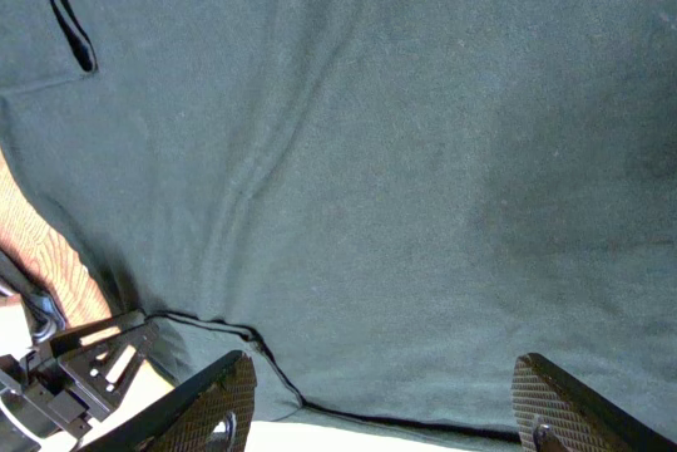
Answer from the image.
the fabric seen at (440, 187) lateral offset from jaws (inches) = right by 1.2
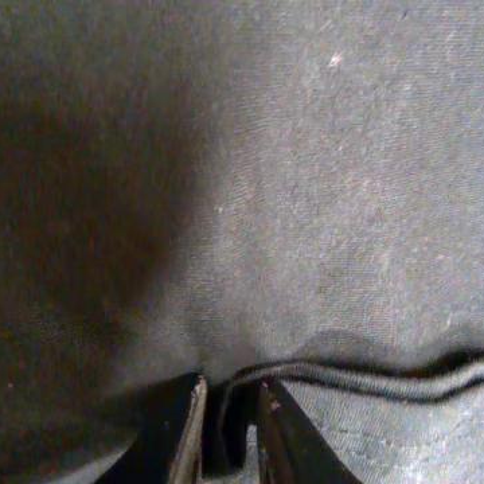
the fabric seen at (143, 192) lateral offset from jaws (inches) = left by 0.6
